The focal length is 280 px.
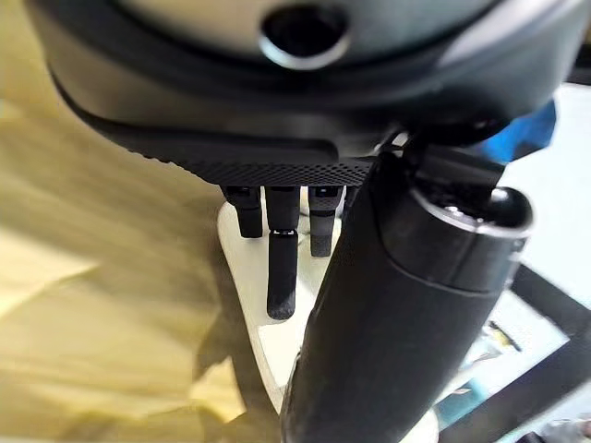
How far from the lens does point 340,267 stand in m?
0.069

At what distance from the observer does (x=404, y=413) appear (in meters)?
0.073

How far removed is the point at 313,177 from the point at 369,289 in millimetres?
39

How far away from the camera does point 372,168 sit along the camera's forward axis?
6.6cm

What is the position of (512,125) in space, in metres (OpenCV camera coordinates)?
(0.037, -0.020, 0.051)

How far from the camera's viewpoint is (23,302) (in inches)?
4.70

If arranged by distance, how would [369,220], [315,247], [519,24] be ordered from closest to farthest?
[519,24] → [369,220] → [315,247]

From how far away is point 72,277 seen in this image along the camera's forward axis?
136 millimetres

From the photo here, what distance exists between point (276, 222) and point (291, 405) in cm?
8.6

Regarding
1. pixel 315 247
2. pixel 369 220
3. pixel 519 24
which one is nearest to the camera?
pixel 519 24

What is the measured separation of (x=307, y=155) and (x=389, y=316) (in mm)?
39

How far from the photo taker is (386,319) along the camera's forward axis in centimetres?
6.1

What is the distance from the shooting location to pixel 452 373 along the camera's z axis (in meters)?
0.067

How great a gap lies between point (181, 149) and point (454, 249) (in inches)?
2.35

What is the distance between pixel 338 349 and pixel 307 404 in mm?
27

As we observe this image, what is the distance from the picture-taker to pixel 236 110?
4.9 centimetres

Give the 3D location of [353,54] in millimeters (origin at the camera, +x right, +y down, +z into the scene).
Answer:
(7, -27, 42)

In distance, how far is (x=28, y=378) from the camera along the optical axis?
0.365ft

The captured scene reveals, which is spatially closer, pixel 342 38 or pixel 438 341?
pixel 342 38

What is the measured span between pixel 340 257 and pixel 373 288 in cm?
1.3

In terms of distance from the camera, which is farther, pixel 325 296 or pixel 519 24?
pixel 325 296

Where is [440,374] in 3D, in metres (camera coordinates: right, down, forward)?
(0.031, 0.033, 0.066)
